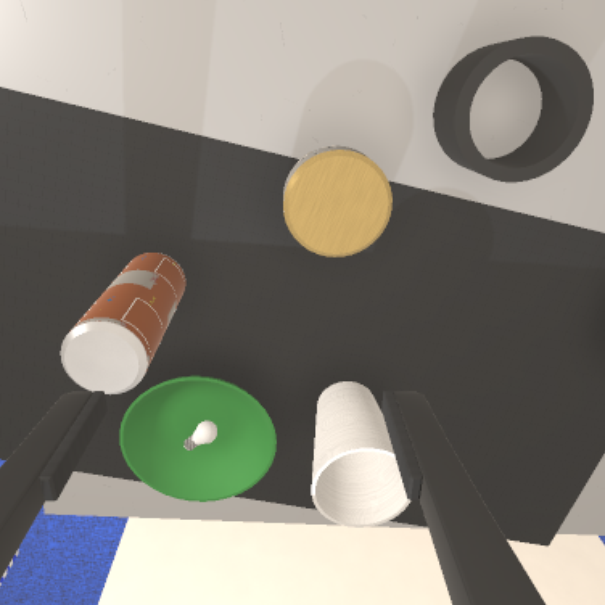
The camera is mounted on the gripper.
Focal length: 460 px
How far into the scene is point (423, 349), counting from the camera? Use inches. A rough figure will do. Leave out the unit.
18
Can you tell how far the cup seen at (356, 475) is from the camera? Use inches. A rough figure will do. Leave out the unit.
17
Report the depth value at the bowl seen at (200, 465). Use inches. A rough figure will do. Leave out the unit.
19
Is the camera closer to point (369, 198) than to the bulb seen at (201, 435)?
yes
